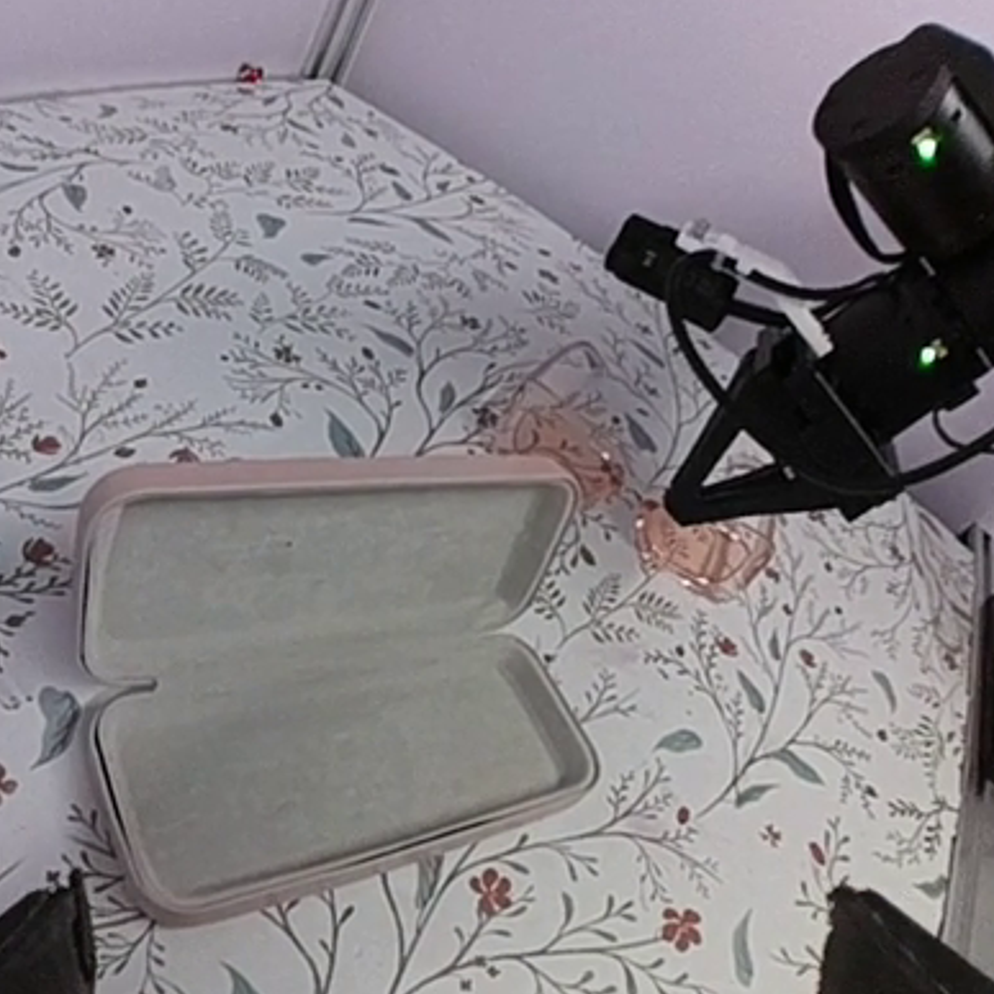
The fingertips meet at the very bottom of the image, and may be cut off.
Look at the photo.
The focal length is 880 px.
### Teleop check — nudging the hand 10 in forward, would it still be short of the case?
No

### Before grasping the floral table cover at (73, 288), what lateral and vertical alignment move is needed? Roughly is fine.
Left by 7 in; up by 1 in

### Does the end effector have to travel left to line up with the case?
Yes

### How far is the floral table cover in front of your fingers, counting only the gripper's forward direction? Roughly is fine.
13 in

